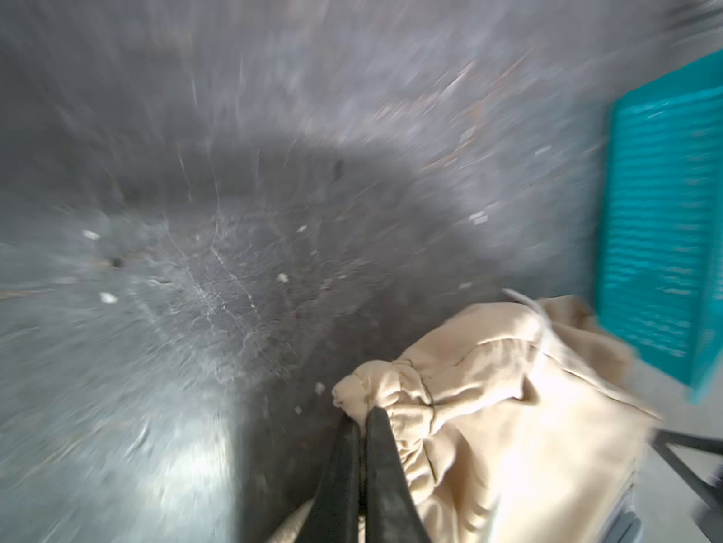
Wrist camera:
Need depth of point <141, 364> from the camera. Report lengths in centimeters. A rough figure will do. Roughly 14 cm.
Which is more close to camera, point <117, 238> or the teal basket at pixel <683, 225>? Point <117, 238>.
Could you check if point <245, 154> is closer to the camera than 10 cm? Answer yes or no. No.
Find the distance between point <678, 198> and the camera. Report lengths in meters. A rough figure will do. Roughly 0.30 m.
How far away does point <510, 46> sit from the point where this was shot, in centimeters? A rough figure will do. Roughly 24 cm.
